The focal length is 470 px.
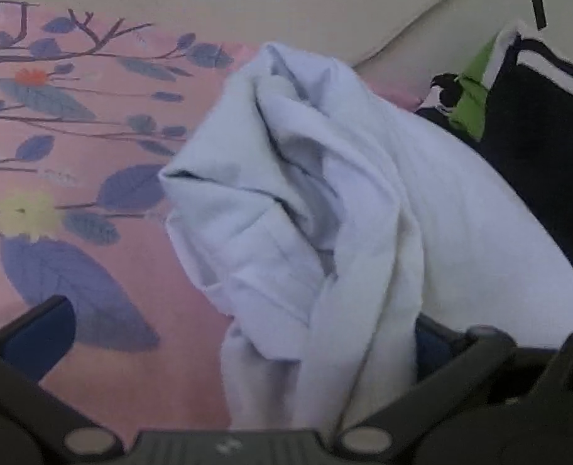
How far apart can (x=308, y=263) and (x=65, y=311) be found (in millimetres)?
75

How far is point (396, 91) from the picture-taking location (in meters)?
0.498

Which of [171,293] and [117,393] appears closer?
[117,393]

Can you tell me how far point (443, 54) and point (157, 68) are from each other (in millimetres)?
322

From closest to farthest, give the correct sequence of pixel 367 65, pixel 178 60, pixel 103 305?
1. pixel 103 305
2. pixel 178 60
3. pixel 367 65

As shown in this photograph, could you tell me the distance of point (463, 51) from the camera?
1.603 ft

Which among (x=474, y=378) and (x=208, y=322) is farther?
(x=208, y=322)

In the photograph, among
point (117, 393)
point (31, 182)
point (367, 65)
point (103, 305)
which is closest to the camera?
point (117, 393)

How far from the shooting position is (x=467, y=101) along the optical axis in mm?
405

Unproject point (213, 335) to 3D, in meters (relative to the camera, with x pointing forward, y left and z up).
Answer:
(0.174, 0.027, -0.039)

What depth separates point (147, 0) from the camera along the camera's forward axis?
0.357 meters

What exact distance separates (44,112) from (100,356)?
0.159m

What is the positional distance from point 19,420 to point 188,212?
3.58 inches

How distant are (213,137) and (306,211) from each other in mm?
38

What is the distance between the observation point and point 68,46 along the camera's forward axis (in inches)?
12.40

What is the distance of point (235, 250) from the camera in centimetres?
14.3

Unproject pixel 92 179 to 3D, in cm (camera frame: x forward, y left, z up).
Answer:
(20.8, 9.2, 2.5)

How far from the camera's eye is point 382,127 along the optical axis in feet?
0.553

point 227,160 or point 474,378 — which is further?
point 227,160

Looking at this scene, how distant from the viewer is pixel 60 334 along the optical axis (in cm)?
11.9

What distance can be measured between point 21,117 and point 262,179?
16.2cm

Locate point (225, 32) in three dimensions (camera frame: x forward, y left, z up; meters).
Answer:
(0.401, 0.053, 0.185)

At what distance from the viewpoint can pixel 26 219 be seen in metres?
0.171
